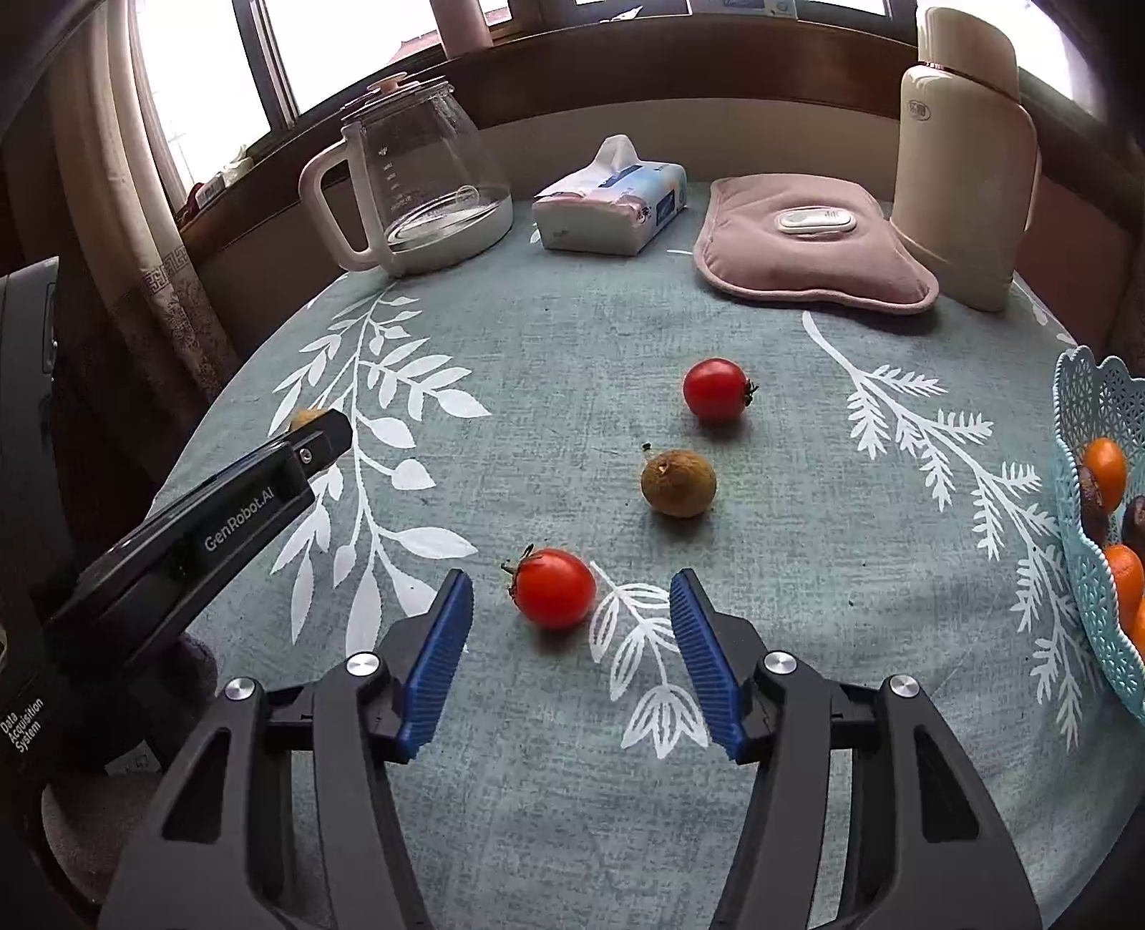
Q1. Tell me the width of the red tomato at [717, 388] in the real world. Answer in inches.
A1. approximately 1 in

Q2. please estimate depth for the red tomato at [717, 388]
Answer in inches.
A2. approximately 7 in

